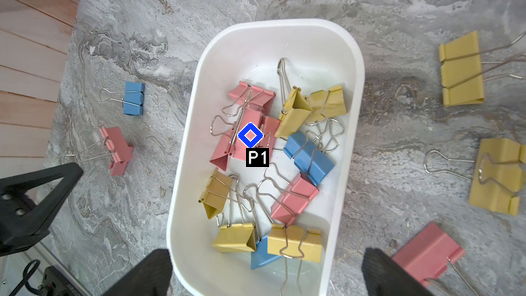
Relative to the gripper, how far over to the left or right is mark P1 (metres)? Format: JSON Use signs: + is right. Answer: {"right_m": -0.021}
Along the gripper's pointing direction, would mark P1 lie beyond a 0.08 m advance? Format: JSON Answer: {"answer": true}
